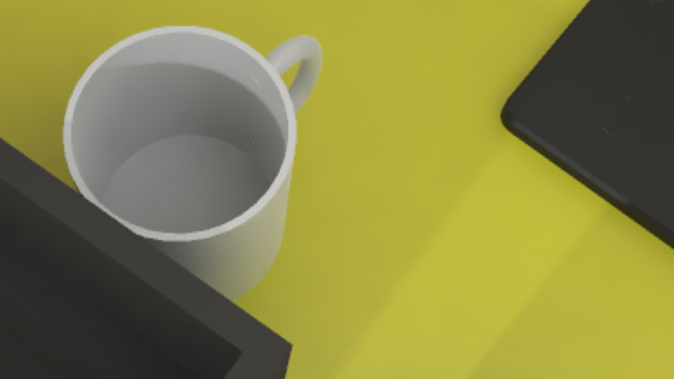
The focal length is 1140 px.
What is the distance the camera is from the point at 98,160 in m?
0.505

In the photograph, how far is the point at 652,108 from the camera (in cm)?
56.8

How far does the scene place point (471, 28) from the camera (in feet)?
1.933

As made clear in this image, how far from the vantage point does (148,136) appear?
21.25 inches
